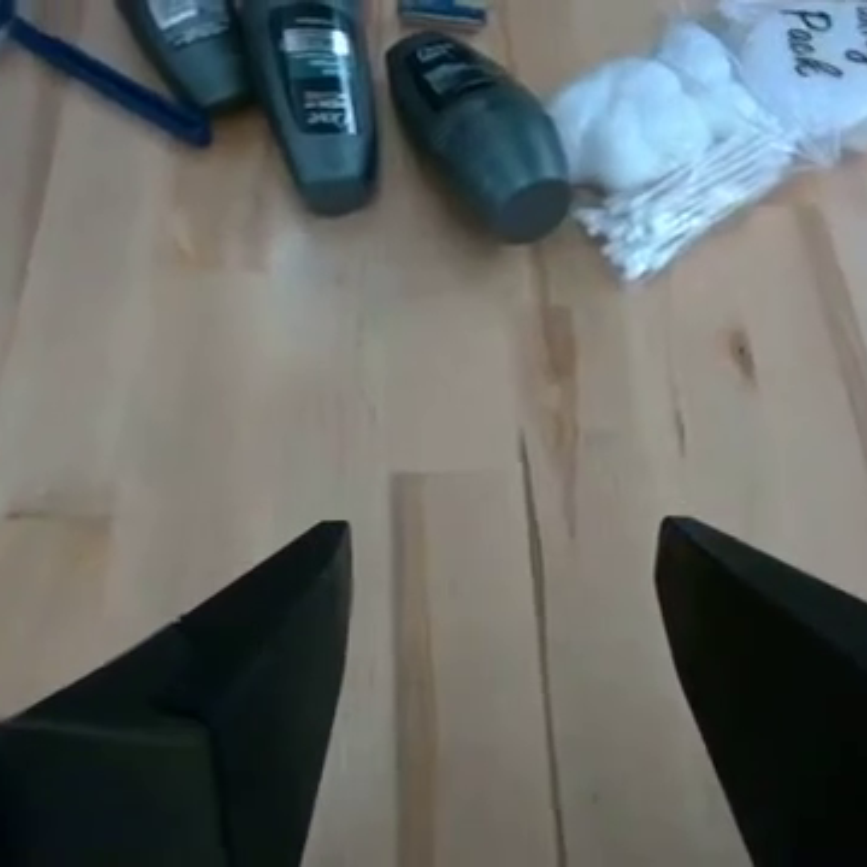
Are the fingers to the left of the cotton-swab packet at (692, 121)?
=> Yes
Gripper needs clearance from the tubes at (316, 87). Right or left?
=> Right
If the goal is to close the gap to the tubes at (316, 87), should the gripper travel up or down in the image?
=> Up
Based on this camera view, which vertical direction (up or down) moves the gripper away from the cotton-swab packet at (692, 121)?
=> Down
